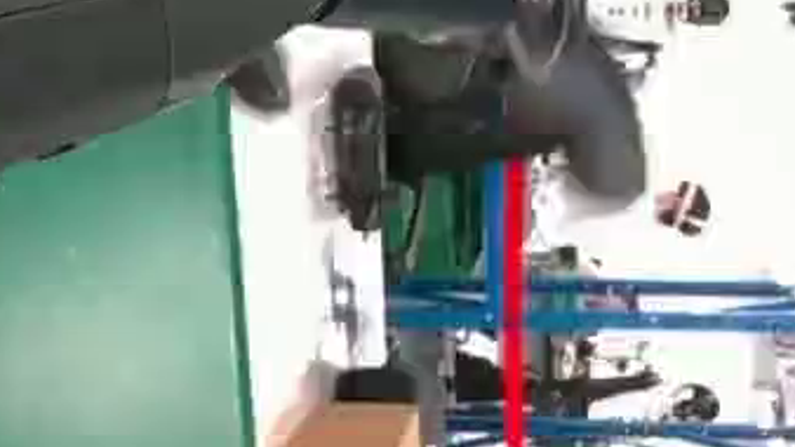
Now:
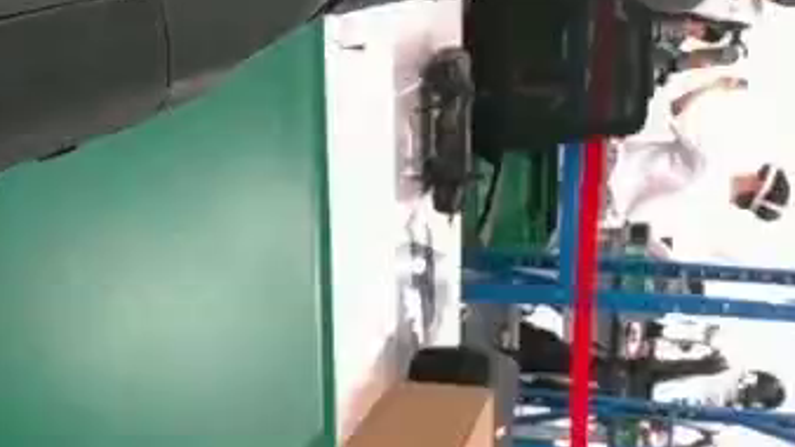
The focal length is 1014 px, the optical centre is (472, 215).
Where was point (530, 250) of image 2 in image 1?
[457, 275]
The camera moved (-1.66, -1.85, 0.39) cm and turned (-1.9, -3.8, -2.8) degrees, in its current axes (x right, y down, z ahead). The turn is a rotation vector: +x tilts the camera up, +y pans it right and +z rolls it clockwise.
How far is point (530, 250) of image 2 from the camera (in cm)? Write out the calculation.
Match in image 1: (457, 275)
Lens distortion: small
Without the rotation = (457, 275) rotated by (1.9, 3.8, 2.8) degrees = (522, 242)
Shift in x = 522 - 530 = -8 px, too small to triangulate
Depth by eye ≈ 249.0 cm
